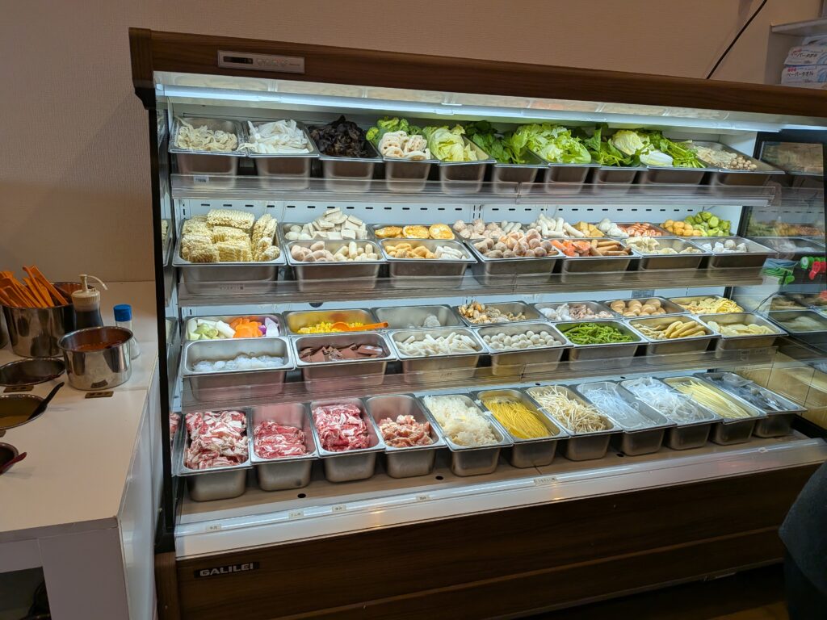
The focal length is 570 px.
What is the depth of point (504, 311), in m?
1.867
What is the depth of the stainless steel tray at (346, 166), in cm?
157.2
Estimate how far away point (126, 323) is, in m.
1.369
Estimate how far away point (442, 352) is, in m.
1.627
